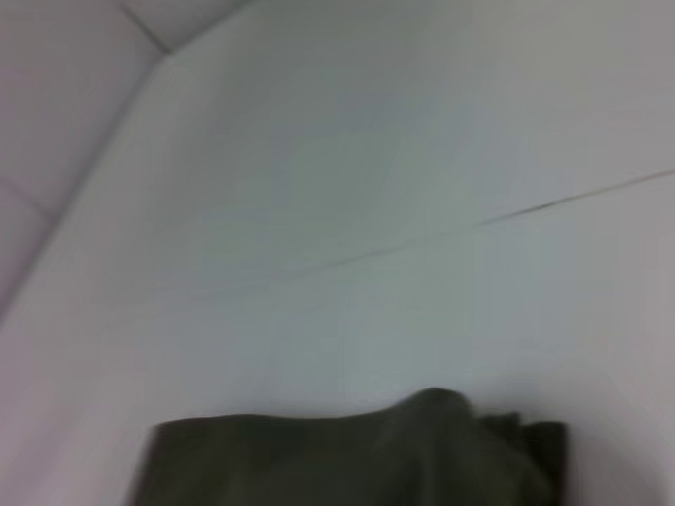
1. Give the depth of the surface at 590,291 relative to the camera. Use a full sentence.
In this image, the depth of the surface at 590,291 is roughly 0.298 m.
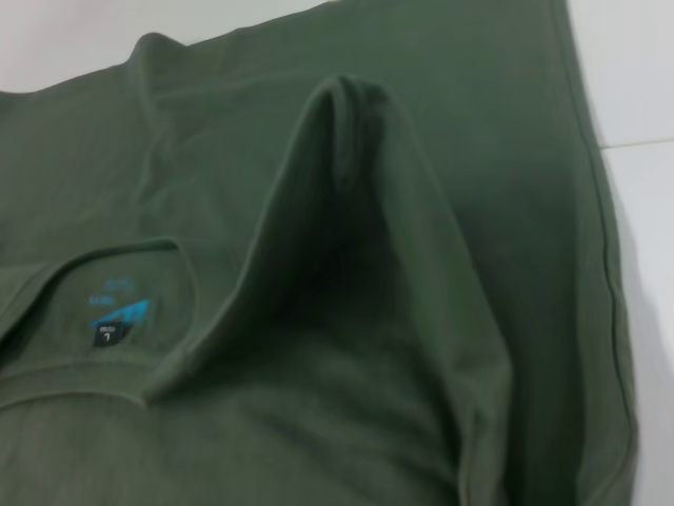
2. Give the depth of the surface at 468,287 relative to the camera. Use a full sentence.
In this image, the depth of the surface at 468,287 is roughly 0.260 m.
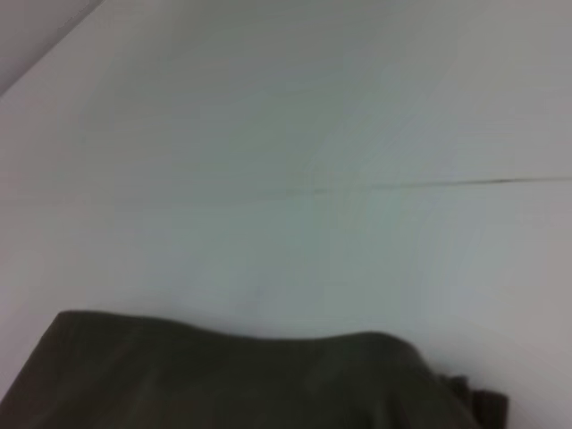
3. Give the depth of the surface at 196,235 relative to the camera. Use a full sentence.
In this image, the depth of the surface at 196,235 is roughly 0.388 m.
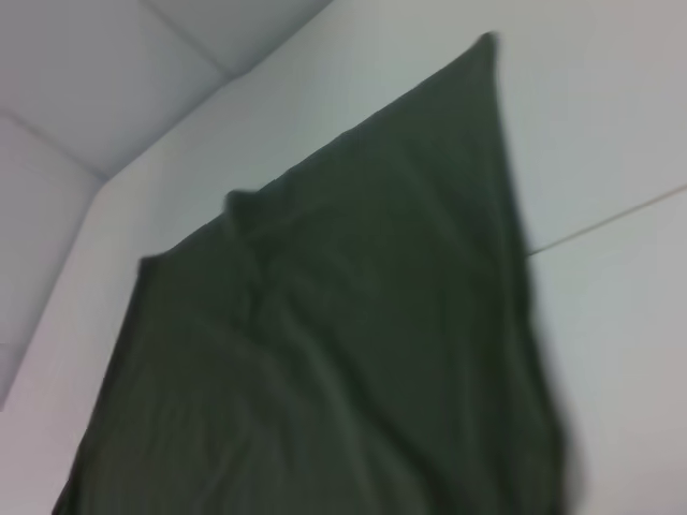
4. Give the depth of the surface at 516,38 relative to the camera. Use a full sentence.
In this image, the depth of the surface at 516,38 is roughly 0.543 m.
